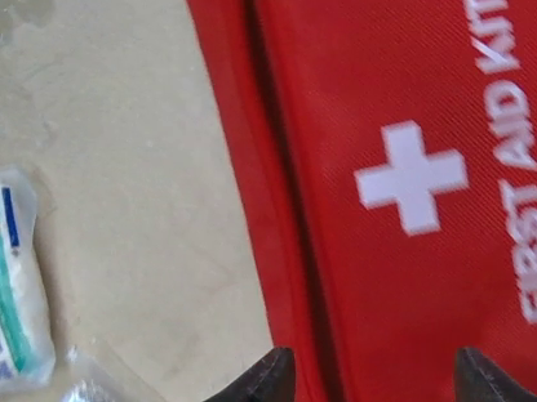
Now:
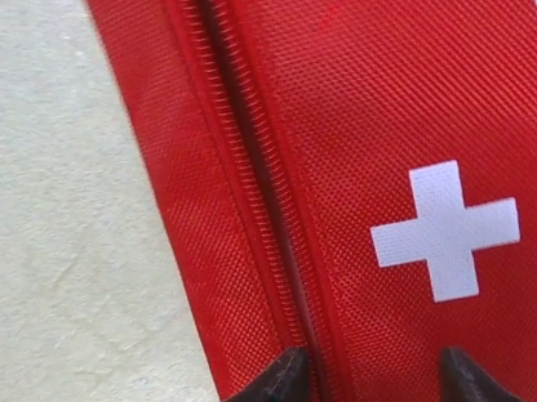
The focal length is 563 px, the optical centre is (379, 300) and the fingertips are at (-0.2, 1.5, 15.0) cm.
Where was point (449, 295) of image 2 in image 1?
[417, 230]
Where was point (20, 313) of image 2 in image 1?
[165, 247]
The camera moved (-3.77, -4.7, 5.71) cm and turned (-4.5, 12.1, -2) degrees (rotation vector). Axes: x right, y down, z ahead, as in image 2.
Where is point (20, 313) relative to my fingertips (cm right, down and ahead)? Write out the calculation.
In image 1: (165, 247)
Lens distortion: small
Without the rotation = (165, 247) rotated by (4.5, -12.1, 2) degrees = (14, 182)
Parallax in y = 182 - 313 = -131 px
Pixels from centre = 182 - 300 = -118 px
Depth = (focal length * move down - pixels from centre * move ahead) / parallax = (563 * (-4.7) - (-118) * 5.71) / (-131) = (-2646.1 - (-673.78)) / (-131) = -1972.32 / (-131) = 15.1 cm
Right of the camera ≈ -9.8 cm
Down from the camera ≈ 0.4 cm
Offset = (right, down, depth) - fingertips = (-9.8, 0.4, 15.1) - (-0.2, 1.5, 15.0) = (-9.6, -1.1, 0.1) cm
If I closed now, would that point be between the fingertips? no
